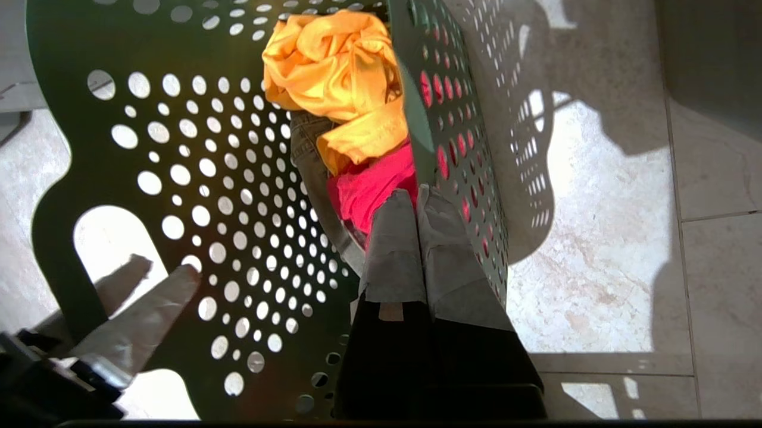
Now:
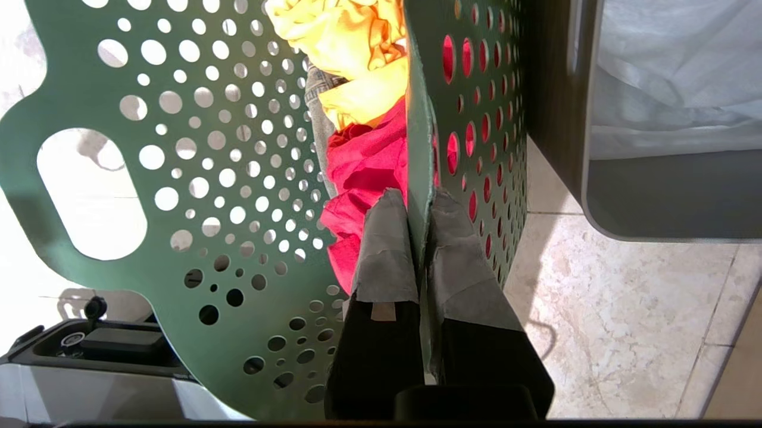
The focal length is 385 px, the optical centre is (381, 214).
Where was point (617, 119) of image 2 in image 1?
out of view
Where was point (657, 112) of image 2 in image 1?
out of view
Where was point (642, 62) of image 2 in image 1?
out of view
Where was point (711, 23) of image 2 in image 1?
out of view
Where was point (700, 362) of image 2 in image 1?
out of view
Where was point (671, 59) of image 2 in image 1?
out of view
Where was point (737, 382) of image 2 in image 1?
out of view
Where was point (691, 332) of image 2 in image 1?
out of view
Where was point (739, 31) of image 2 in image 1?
out of view
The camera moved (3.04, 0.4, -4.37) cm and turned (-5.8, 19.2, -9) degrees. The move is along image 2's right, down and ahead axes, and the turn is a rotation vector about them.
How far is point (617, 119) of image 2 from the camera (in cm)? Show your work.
Same point in image 1: out of view, so can't triangulate
Depth by eye ≈ 44.1 cm
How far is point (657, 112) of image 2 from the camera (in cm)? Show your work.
Same point in image 1: out of view, so can't triangulate
Depth by eye ≈ 43.3 cm
